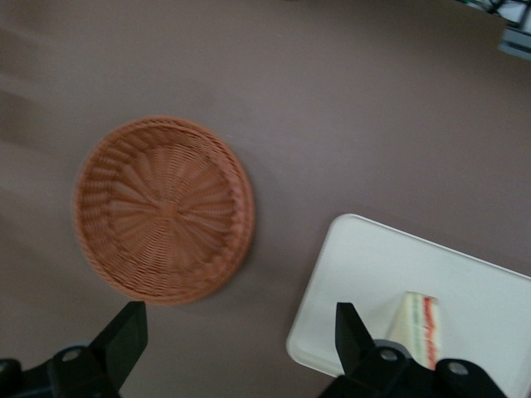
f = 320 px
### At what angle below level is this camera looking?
about 84°

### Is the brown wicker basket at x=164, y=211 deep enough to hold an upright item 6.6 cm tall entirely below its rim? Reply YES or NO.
NO

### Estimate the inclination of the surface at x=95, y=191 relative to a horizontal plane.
about 55°

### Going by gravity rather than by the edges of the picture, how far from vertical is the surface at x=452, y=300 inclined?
about 89°

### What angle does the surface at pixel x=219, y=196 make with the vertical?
about 88°

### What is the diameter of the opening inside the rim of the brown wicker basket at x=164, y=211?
about 27.4 cm

